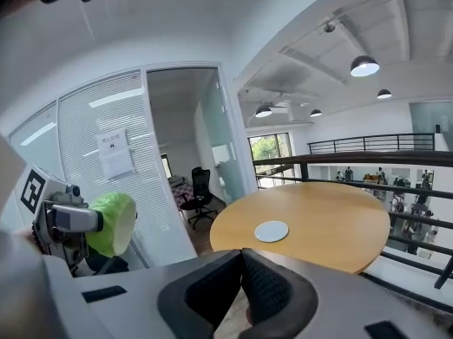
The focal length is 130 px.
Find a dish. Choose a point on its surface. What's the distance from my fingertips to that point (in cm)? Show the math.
Where the fingertips would meet: pixel (236, 245), depth ≈ 10.7 cm
Dish: pixel (270, 231), depth ≈ 57.5 cm
Forward = object depth − fingertip depth = 57.5 − 10.7 = 46.8 cm
Right of the fingertips ≈ 12.5 cm
Down from the fingertips ≈ 16.5 cm
Straight-line distance = √(forward² + right² + down²) = √(46.8² + 12.5² + 16.5²) = 51.2 cm
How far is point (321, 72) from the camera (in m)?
3.313
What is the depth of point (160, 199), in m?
1.257
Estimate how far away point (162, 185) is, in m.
1.256
